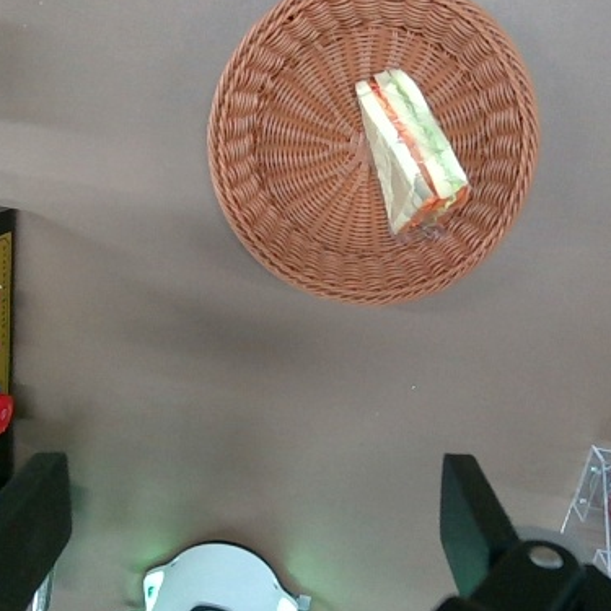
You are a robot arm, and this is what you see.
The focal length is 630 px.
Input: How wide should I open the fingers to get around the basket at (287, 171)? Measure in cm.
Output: Roughly 29.3 cm
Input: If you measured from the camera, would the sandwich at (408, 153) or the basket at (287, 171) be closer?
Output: The sandwich
